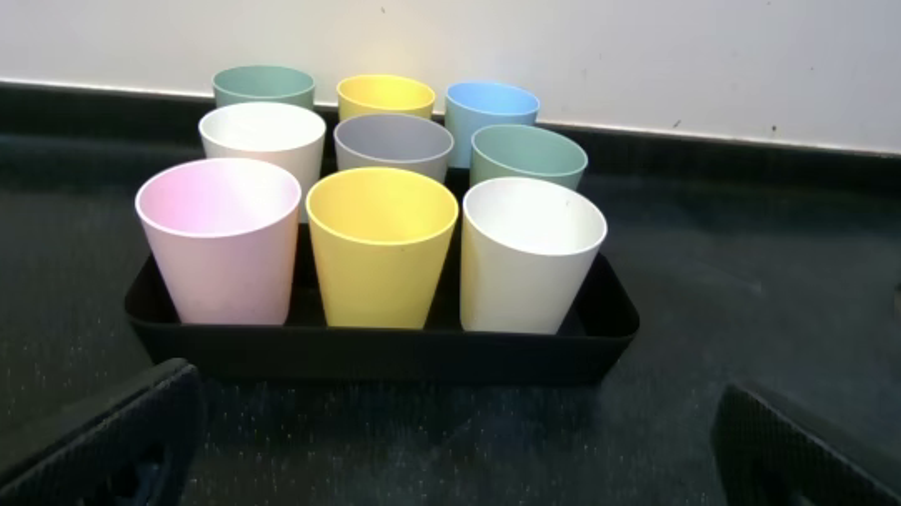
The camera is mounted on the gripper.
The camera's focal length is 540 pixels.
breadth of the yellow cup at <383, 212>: 62 mm
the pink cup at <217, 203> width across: 66 mm
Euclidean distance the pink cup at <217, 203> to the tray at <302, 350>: 93 mm
